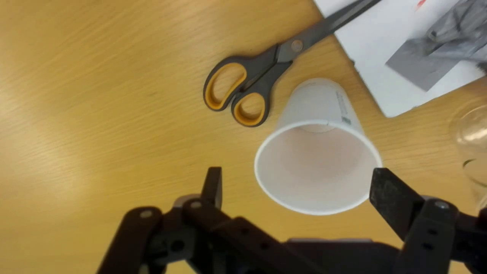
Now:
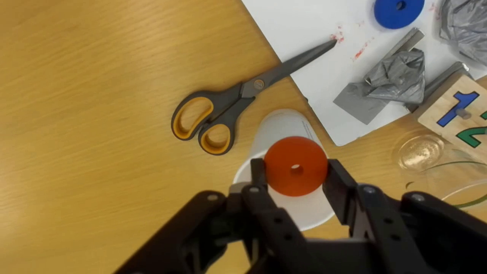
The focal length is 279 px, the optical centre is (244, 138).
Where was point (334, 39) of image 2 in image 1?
out of view
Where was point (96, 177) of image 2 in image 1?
[133, 151]
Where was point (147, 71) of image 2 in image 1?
[176, 38]
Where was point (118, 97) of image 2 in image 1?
[149, 68]
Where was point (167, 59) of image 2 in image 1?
[196, 23]
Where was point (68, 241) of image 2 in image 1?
[112, 210]
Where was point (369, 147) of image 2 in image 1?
[428, 118]
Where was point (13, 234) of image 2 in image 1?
[65, 203]
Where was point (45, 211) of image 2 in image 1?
[90, 182]
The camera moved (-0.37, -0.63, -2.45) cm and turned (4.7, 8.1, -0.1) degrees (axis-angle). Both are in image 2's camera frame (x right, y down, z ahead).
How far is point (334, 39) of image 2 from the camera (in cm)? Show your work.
In image 1: out of view, so can't triangulate
Estimated depth ≈ 26.3 cm
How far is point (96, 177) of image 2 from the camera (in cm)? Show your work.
In image 1: (133, 151)
Lens distortion: small
With the camera's turn undone = (133, 151) rotated by (-4.7, -8.1, 0.1) degrees = (83, 176)
Disparity in x = 83 - 96 = -13 px
Pixels from centre = 83 - 244 = -161 px
Depth = (focal length · move right - pixels from centre · move ahead) / disparity = (279 · (-0.37) - (-161) · (-2.45)) / (-13) = (-103.23 - 394.45) / (-13) = -497.68 / (-13) = 38.3 cm
